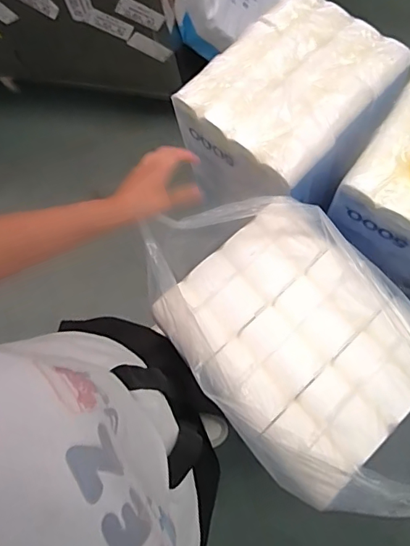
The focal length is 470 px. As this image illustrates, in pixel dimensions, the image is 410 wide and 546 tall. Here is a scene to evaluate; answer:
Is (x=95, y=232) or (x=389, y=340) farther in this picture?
(x=389, y=340)

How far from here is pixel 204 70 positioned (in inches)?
34.69

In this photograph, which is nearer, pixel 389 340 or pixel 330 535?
pixel 389 340

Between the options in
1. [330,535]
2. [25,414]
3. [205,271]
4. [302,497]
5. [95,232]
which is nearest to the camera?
[25,414]

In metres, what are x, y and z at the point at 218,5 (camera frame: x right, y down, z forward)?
(0.042, -0.815, 1.311)

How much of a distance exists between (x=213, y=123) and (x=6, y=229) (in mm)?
460

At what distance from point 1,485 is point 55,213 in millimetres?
340

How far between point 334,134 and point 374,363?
0.41 m

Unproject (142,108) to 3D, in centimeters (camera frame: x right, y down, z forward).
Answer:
(-22.9, -63.5, 172.1)

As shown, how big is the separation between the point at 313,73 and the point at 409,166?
0.848 ft

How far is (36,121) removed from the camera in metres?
1.83

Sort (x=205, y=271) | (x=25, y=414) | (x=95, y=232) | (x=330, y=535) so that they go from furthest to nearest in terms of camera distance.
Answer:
1. (x=330, y=535)
2. (x=205, y=271)
3. (x=95, y=232)
4. (x=25, y=414)

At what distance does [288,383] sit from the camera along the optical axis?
0.73 metres

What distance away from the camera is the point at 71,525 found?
27.5 cm

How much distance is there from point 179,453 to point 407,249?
1.874ft

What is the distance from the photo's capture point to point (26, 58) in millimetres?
1613

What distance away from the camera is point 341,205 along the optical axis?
0.87 metres

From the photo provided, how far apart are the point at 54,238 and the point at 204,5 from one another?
106.7cm

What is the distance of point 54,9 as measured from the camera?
1.29 m

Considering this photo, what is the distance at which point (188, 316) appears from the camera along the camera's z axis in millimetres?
720

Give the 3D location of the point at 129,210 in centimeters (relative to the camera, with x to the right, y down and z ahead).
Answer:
(-9.2, -8.5, 59.4)

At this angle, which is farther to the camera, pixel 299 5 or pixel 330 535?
pixel 330 535

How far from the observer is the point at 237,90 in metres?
0.84
